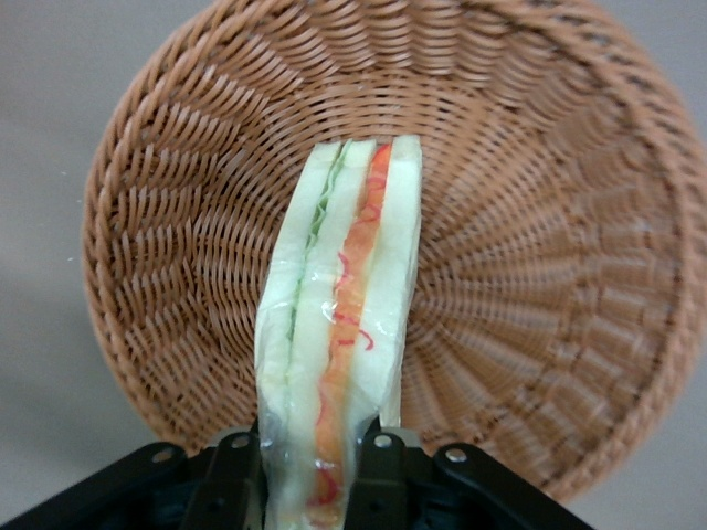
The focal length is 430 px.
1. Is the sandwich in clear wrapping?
Yes, it's in clear plastic.
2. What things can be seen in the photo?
A wrapped sandwich, a wicker basket, black gripper fingers and a grey surface.
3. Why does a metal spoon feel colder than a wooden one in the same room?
Metal conducts heat away from your hand faster than wood does.
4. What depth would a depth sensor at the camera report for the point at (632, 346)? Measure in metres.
By my estimate, the point at (632, 346) is 0.211 m from the camera.
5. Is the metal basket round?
It's round, but woven wicker rather than metal.
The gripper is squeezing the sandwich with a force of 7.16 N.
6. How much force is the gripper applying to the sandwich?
7.16 N
